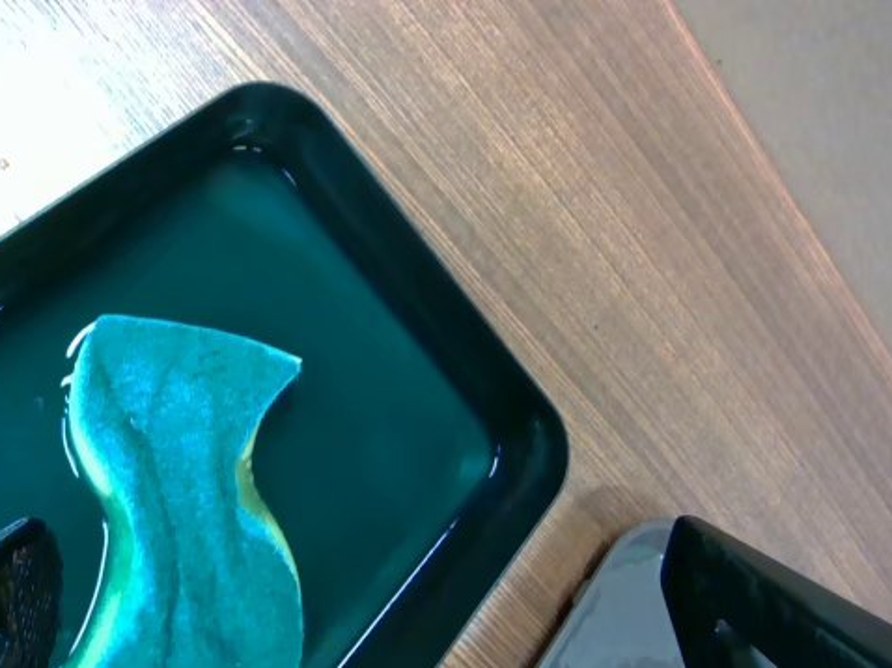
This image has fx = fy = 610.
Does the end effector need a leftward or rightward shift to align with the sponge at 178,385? left
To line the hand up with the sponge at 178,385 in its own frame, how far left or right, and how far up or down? 5.5 centimeters left, 2.1 centimeters down
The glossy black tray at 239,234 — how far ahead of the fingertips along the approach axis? 15.5 centimeters
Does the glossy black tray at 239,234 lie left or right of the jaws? left
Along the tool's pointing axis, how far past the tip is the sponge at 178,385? 8.6 centimeters
